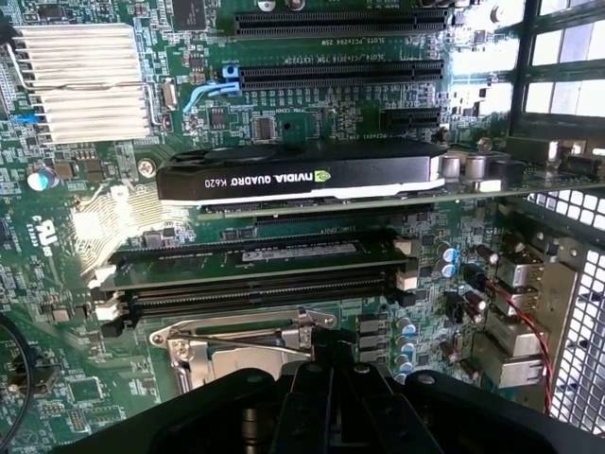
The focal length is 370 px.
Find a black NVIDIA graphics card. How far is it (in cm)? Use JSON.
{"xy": [303, 172], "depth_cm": 10.9}
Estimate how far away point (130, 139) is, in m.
0.17
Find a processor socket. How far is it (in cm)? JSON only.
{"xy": [237, 340], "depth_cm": 20.2}
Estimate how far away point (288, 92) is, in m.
0.17
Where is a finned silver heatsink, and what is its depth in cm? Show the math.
Position in the image: (80, 81)
Edges: (77, 24), (84, 142)
Size in pixels = √((84 − 77)² + (142 − 24)²) = 118 px
True size ≈ 4.4 cm
Depth = focal length × true size ÷ size in pixels = 370 × 4.4 ÷ 118 = 13.8 cm
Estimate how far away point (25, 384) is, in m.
0.19
